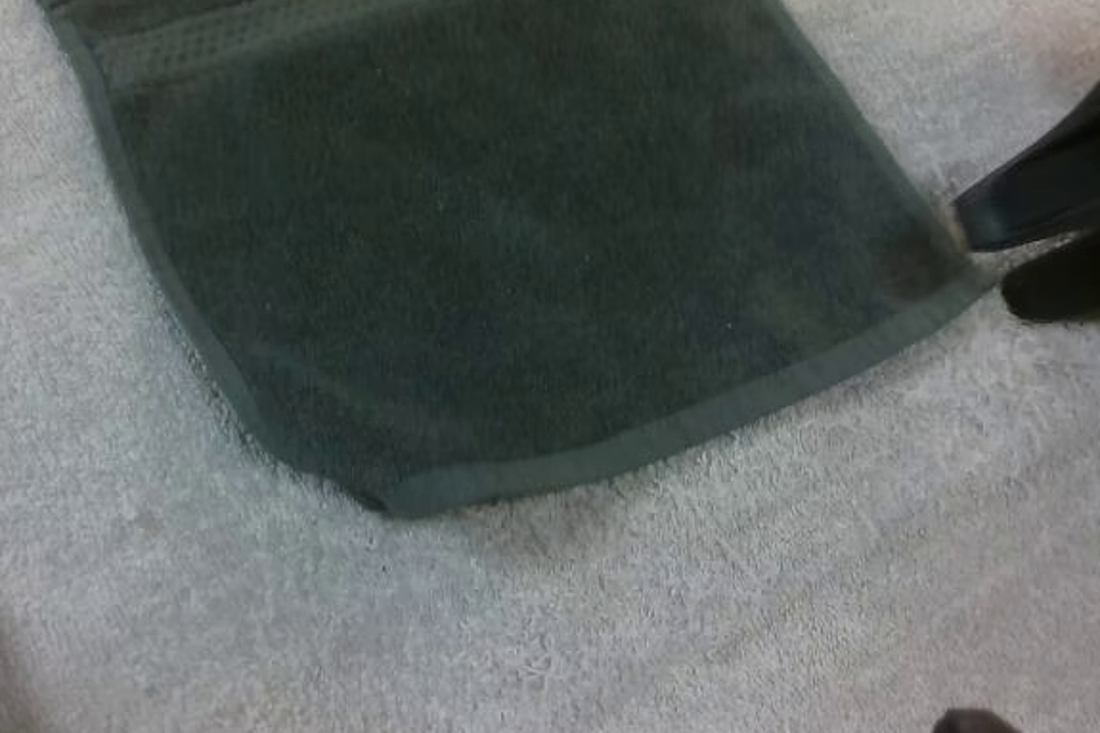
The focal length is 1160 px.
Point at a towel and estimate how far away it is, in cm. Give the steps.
Location: (496, 211)
Edges: (164, 294), (794, 24)
Apparent size = √((794 − 164)² + (294 − 24)²) = 685 px
Actual size ≈ 27.1 cm
Depth = focal length × actual size ÷ apparent size = 1160 × 27.1 ÷ 685 = 45.9 cm
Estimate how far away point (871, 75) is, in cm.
47.9
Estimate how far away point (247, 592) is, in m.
0.376
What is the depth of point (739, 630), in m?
0.398
